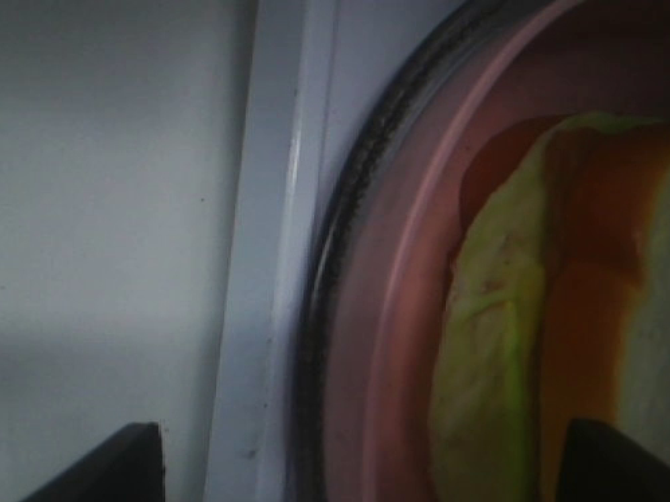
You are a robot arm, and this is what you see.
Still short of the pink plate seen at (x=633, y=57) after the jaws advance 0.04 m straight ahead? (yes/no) Yes
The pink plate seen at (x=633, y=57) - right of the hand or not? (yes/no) Yes
